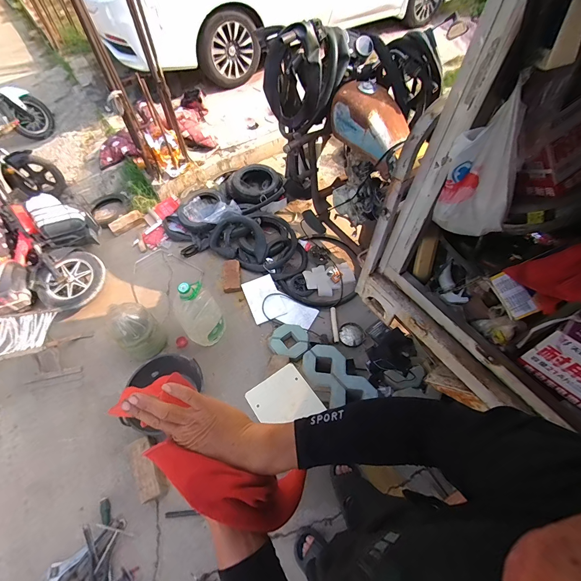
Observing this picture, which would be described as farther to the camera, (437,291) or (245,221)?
(245,221)

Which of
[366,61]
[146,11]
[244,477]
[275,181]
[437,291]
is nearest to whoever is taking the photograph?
[244,477]

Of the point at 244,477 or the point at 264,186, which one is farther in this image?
the point at 264,186

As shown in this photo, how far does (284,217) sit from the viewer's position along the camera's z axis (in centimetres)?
224.9

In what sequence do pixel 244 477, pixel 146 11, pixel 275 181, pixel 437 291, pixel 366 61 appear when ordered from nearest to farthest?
1. pixel 244 477
2. pixel 437 291
3. pixel 366 61
4. pixel 146 11
5. pixel 275 181

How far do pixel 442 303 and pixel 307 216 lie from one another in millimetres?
1052

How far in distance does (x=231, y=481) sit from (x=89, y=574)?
4.468ft

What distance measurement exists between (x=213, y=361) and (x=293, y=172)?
44.89 inches

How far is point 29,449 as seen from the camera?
1.471 m

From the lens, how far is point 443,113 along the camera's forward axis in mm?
700

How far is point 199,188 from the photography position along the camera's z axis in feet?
7.694

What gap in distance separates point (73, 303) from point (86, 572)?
1247 millimetres

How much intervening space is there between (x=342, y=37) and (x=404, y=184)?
957 millimetres

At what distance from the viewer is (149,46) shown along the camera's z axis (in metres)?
1.795

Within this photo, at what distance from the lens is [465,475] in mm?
320

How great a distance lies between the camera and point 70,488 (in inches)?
53.69

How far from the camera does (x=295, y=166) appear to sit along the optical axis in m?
1.692

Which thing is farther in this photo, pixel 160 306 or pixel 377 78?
pixel 160 306

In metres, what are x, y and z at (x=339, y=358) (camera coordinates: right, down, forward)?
(0.230, 0.318, 1.425)

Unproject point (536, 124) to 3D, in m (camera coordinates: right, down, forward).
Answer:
(0.529, -0.356, 0.656)

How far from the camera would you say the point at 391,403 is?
1.307 ft

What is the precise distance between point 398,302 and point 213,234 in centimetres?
139.3

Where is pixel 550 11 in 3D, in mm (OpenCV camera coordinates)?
(446, -478, 524)
